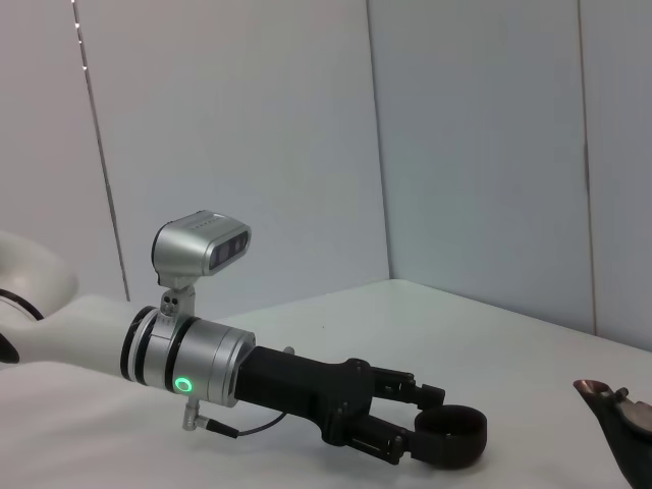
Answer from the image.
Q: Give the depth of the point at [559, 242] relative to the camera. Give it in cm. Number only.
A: 68
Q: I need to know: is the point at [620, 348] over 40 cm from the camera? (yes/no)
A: Yes
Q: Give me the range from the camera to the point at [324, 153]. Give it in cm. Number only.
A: 90
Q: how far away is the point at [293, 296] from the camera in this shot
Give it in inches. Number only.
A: 36
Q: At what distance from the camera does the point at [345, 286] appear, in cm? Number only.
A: 95
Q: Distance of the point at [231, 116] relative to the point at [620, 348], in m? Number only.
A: 0.55
